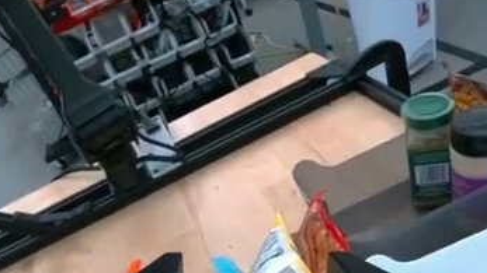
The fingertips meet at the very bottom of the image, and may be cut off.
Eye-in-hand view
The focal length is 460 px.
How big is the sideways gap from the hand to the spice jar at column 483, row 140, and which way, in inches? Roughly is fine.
For the spice jar at column 483, row 140: 8 in to the right.
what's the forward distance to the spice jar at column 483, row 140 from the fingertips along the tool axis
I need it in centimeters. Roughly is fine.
Looks like 25 cm.
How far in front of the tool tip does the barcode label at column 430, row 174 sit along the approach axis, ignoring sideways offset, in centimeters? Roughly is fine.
Approx. 31 cm.
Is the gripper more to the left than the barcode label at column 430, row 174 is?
yes
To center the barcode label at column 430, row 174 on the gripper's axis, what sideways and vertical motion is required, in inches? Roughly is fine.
In gripper coordinates, pointing the fingers straight at the barcode label at column 430, row 174 calls for a shift of 8 in to the right and 3 in down.
